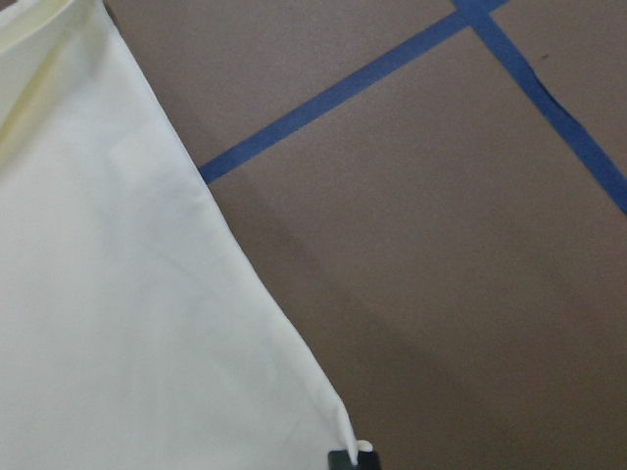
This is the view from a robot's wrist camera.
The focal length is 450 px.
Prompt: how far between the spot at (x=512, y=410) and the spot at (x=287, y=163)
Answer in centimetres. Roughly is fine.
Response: Approximately 14 cm

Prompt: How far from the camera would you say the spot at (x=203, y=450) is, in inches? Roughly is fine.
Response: Approximately 7 in

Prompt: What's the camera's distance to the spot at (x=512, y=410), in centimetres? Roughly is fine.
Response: Approximately 17 cm

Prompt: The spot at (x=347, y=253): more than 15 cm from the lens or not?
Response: Yep

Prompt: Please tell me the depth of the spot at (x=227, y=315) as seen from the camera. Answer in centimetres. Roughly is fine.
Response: Approximately 20 cm

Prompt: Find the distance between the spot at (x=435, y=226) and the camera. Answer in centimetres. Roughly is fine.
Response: Approximately 19 cm

